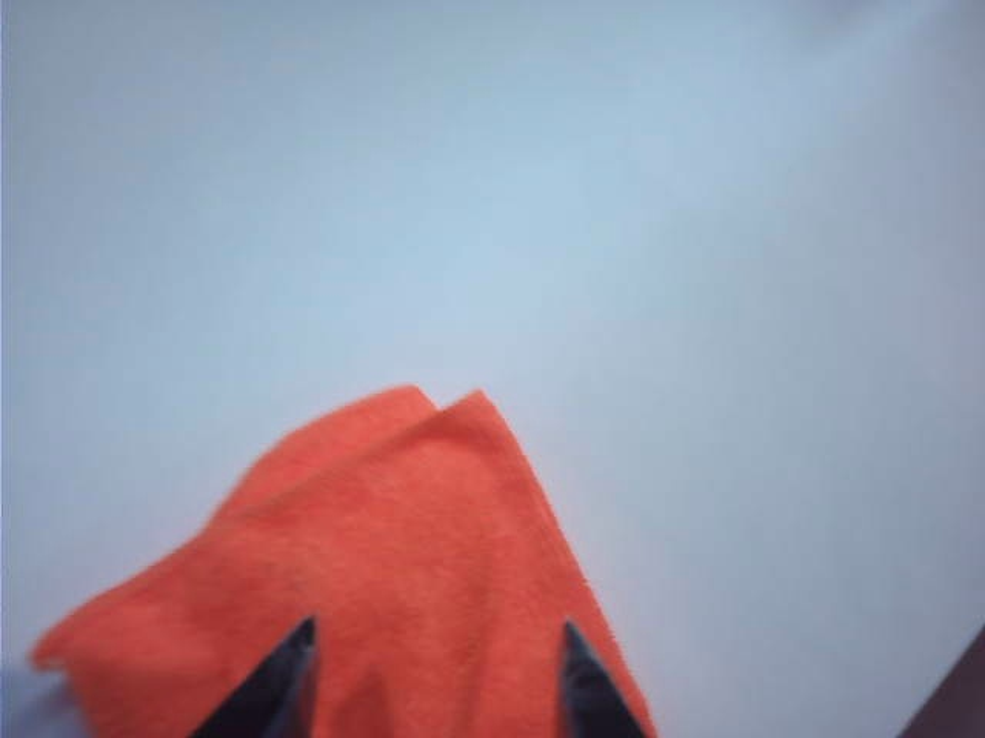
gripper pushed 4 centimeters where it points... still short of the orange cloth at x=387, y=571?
yes
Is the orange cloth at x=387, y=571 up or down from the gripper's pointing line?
down
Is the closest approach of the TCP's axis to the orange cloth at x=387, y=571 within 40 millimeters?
no
